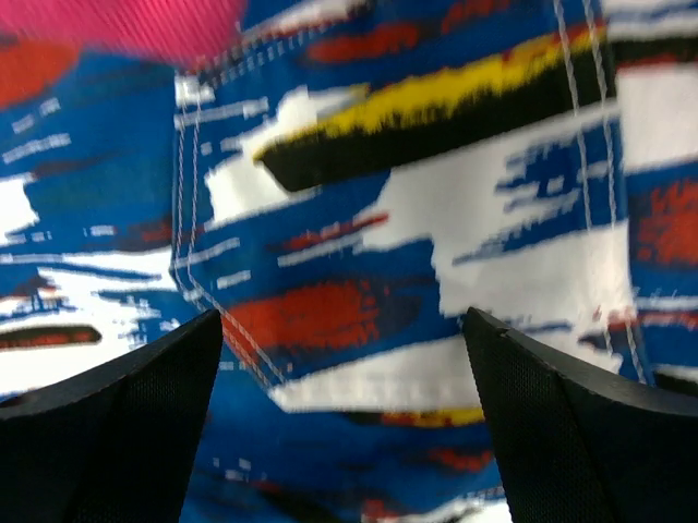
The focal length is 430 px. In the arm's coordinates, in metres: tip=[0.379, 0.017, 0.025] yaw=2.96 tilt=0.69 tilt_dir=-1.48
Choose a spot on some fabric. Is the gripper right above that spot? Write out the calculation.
Fabric: at (382, 168)
Spot straight below the gripper: (347, 312)
Offset right in the image ≈ 0.013 m
Offset up in the image ≈ 0.052 m
Image right, in the arm's axes = (cos(yaw), sin(yaw)) = (cos(2.96), sin(2.96)) = (-0.984, 0.181)
Image up, in the arm's axes = (-sin(yaw), cos(yaw)) = (-0.181, -0.984)
Move = offset right × image right + offset up × image up = 0.013 × (-0.984, 0.181) + 0.052 × (-0.181, -0.984) = (-0.022, -0.049) m
New position = tip + move = (0.379, 0.017) + (-0.022, -0.049) = (0.357, -0.032) m
Length of the move = √((-0.022)² + (-0.049)²) = 0.054 m
Lined up (within 0.02 m)? 0.054 ≥ 0.02, so no
